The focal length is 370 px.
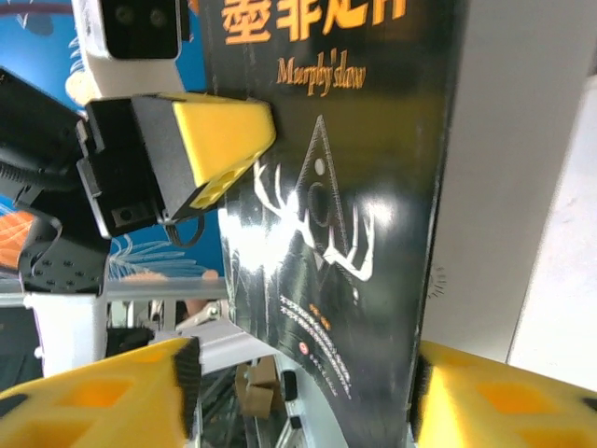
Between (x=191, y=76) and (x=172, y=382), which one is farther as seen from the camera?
(x=191, y=76)

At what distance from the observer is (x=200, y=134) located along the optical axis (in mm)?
146

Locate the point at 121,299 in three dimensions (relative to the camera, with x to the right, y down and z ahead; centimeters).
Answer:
(-35.6, 15.3, 74.2)

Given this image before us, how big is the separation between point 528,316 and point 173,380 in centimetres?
34.6

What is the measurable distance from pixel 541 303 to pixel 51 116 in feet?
1.315

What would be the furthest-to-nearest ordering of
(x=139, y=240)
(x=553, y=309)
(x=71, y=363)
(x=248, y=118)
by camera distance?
(x=139, y=240) → (x=71, y=363) → (x=553, y=309) → (x=248, y=118)

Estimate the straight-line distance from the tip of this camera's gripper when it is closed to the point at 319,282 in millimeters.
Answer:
40

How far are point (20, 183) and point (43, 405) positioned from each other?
0.230 m

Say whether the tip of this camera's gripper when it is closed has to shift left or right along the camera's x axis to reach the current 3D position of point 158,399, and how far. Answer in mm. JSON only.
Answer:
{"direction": "left", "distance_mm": 28}

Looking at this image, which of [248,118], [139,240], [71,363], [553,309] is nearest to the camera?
[248,118]

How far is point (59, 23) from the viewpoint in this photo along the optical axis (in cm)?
48.7

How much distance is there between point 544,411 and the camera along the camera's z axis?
61 mm

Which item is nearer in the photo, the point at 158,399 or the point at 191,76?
the point at 158,399

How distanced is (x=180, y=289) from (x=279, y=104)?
705mm

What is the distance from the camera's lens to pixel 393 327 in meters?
0.092

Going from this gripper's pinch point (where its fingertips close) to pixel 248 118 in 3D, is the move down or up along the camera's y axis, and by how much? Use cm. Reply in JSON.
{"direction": "up", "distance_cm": 7.5}

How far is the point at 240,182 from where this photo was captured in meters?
0.176

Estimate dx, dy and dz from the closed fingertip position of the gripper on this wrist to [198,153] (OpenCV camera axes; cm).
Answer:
(-4.1, -6.2, 5.3)

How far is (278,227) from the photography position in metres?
0.156

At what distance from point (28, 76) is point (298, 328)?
58.3cm

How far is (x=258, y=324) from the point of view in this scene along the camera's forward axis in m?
0.191

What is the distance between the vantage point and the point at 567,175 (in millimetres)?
300

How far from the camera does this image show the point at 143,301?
2.484 ft

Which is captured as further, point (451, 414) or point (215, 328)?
point (215, 328)

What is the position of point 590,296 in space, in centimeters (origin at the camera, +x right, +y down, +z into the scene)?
(22.7, 5.6, 28.0)

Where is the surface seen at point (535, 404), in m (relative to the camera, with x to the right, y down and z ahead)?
(0.043, 0.032, 0.065)

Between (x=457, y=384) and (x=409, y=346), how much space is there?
20 millimetres
